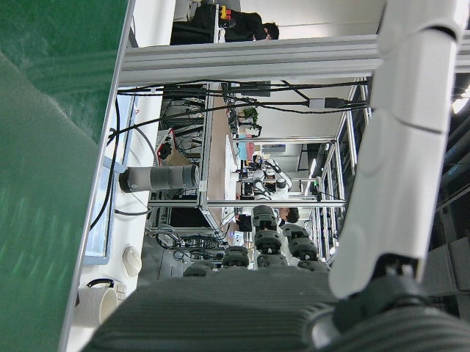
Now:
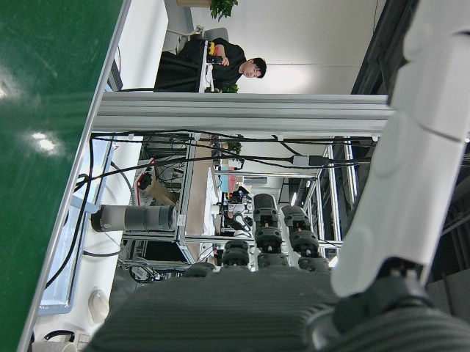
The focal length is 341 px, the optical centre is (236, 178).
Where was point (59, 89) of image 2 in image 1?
[89, 34]
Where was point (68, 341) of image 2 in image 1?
[108, 287]
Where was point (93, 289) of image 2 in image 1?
[126, 245]
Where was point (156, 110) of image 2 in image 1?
[174, 62]
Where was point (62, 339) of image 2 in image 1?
[103, 286]
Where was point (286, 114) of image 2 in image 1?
[298, 57]
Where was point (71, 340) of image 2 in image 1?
[111, 286]
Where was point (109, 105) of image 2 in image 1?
[131, 60]
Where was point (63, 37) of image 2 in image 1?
out of view
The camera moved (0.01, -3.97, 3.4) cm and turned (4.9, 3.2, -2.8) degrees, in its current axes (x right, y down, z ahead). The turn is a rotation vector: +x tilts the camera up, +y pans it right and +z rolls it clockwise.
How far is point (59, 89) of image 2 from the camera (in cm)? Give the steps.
In image 1: (89, 34)
Lens distortion: small
Without the rotation = (89, 34) rotated by (-4.9, -3.2, 2.8) degrees = (78, 57)
Parallax in y = 57 - 89 = -32 px
Pixels from centre = 57 - 178 = -121 px
Depth = (focal length · move down - pixels from centre · move ahead) / parallax = (341 · (-3.97) - (-121) · 3.4) / (-32) = (-1353.77 - (-411.4)) / (-32) = -942.37 / (-32) = 29.4 cm
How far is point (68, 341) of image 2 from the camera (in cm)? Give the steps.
In image 1: (108, 287)
Lens distortion: small
Without the rotation = (108, 287) rotated by (-4.9, -3.2, 2.8) degrees = (75, 316)
Parallax in y = 316 - 341 = -25 px
Pixels from centre = 316 - 178 = 138 px
Depth = (focal length · move down - pixels from centre · move ahead) / parallax = (341 · (-3.97) - 138 · 3.4) / (-25) = (-1353.77 - 469.2) / (-25) = -1822.97 / (-25) = 72.9 cm
